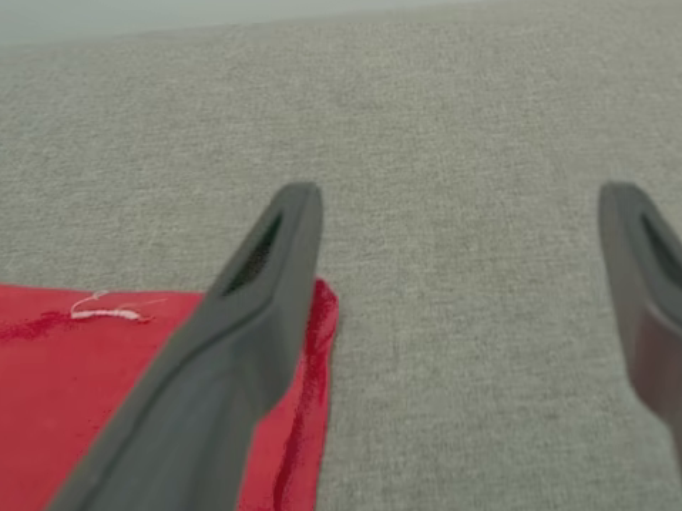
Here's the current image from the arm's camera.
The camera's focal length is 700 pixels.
depth of the point at (88, 480)
(Unit: cm) Answer: 7
What is the depth value of the point at (40, 30) in cm? Answer: 59
Please identify which of the point at (437, 118) and the point at (53, 439) is nearest the camera. Answer: point at (53, 439)
How far does the camera sit from the point at (390, 420) in cm? Answer: 22
Guess how far the point at (659, 357) is from the lens. (Unit: cm) Answer: 8
